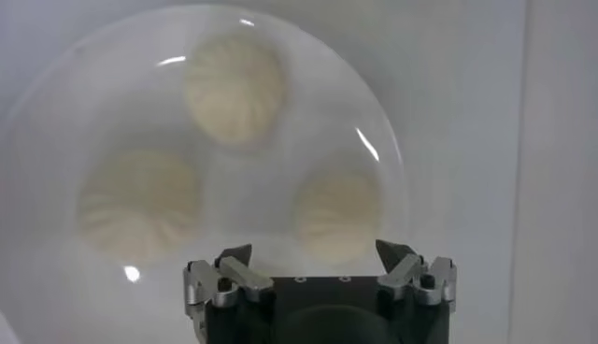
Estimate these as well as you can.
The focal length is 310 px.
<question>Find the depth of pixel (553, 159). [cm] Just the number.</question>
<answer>37.7</answer>
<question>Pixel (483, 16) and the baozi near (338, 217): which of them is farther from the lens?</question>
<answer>pixel (483, 16)</answer>
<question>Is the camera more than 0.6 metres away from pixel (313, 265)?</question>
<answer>nope</answer>
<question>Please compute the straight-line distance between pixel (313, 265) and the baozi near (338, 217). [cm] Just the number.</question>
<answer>5.0</answer>
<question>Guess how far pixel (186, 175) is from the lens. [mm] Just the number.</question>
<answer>245</answer>
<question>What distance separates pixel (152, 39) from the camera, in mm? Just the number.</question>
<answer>237</answer>
